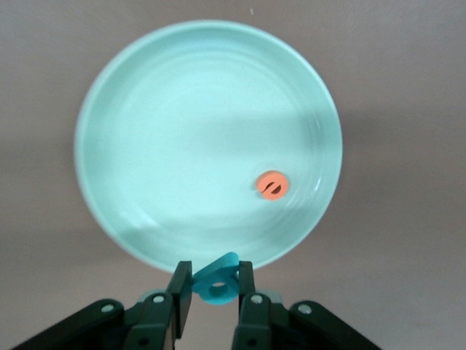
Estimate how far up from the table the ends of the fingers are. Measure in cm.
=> I'd estimate 9.4 cm.
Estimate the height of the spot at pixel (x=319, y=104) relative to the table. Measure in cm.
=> It's 1.9 cm up.
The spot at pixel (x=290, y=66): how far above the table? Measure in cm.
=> Its height is 1.8 cm.
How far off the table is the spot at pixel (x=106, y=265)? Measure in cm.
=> It's 0.0 cm up.
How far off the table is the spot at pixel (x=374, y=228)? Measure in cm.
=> It's 0.0 cm up.
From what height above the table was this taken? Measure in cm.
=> It's 22.9 cm up.
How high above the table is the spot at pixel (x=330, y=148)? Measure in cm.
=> It's 1.9 cm up.
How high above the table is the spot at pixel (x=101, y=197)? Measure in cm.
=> It's 2.0 cm up.
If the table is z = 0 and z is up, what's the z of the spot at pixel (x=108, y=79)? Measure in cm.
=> Its height is 2.5 cm.
